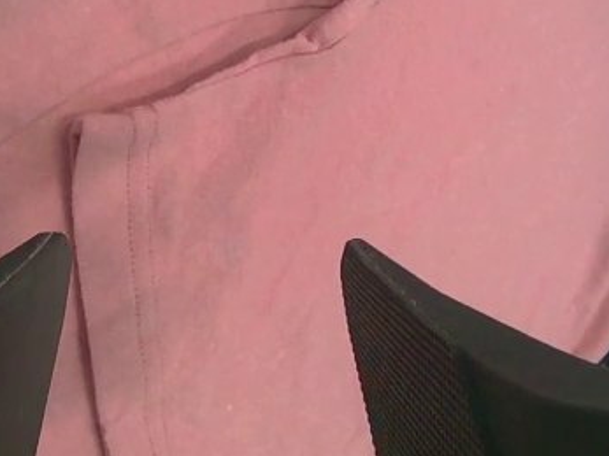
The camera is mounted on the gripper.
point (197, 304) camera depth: 8.8 in
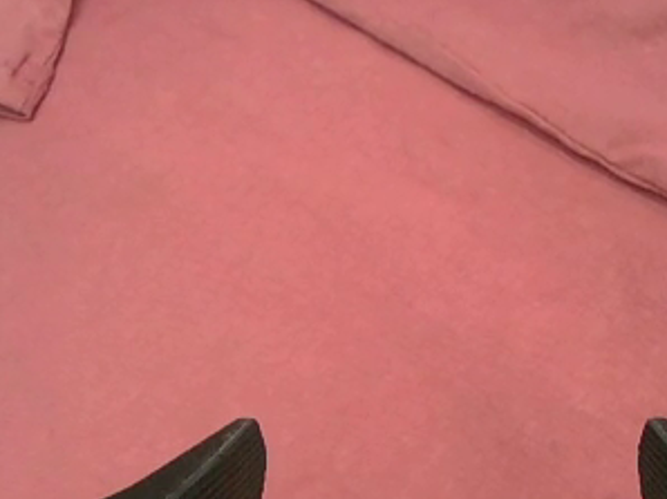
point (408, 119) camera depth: 12.3 in
